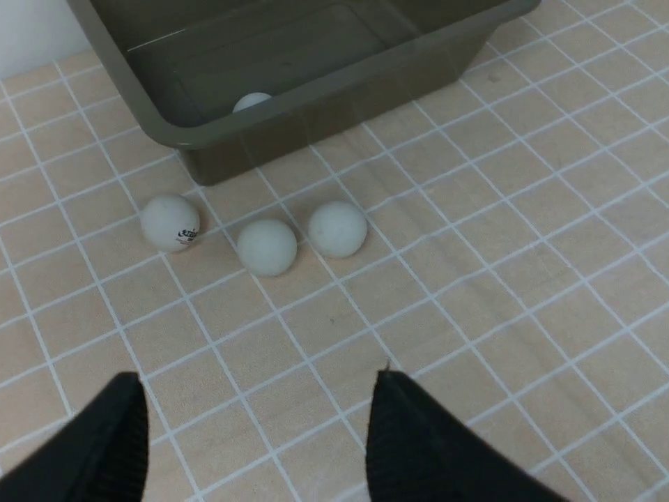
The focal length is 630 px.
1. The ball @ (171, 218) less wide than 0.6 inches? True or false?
false
